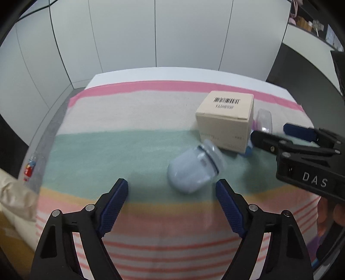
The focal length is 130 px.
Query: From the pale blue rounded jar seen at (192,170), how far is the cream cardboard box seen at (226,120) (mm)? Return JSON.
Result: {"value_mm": 53}
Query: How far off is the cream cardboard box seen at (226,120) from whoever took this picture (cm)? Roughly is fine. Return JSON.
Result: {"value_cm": 11}
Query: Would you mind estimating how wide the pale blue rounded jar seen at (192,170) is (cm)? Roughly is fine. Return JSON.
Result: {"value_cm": 4}
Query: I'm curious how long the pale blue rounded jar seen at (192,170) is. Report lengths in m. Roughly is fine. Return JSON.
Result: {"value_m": 0.06}
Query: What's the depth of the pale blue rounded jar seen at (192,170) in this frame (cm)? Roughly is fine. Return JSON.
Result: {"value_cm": 12}
